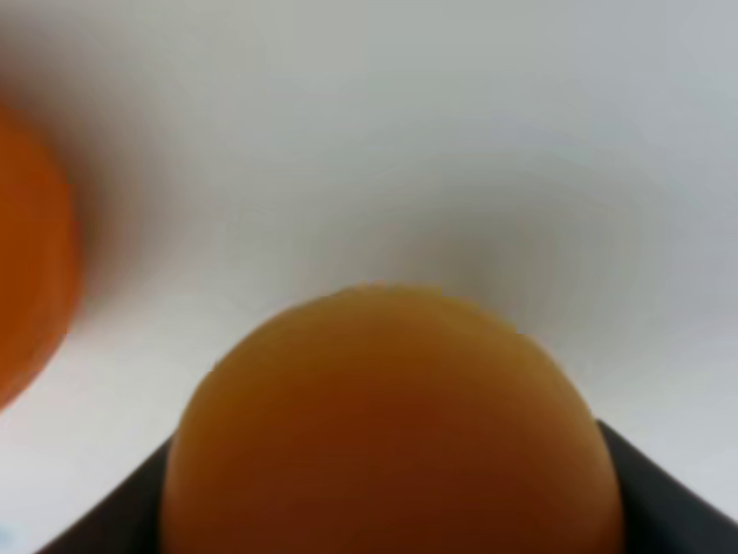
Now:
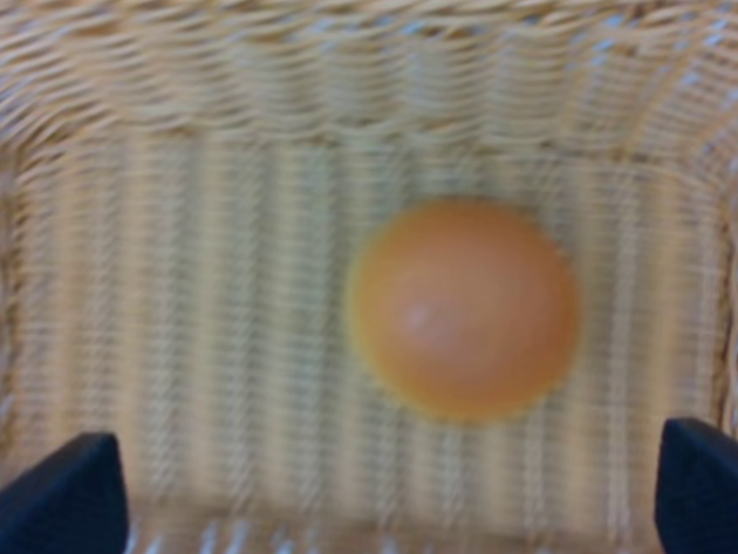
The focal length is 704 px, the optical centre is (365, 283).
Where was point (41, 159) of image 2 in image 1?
out of view
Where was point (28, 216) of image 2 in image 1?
out of view
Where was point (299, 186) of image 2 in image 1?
out of view
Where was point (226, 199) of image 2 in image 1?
out of view
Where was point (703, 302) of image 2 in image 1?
out of view
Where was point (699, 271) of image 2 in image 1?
out of view
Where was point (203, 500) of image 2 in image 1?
out of view
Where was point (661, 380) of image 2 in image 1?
out of view
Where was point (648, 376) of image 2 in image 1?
out of view
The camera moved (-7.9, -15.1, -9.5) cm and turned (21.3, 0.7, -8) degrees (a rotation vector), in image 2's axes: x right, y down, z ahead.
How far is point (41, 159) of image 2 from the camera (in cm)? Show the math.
In image 1: out of view, so can't triangulate
Depth by eye ≈ 23.9 cm
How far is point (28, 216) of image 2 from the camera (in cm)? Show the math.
In image 1: out of view, so can't triangulate
Depth by eye ≈ 23.9 cm
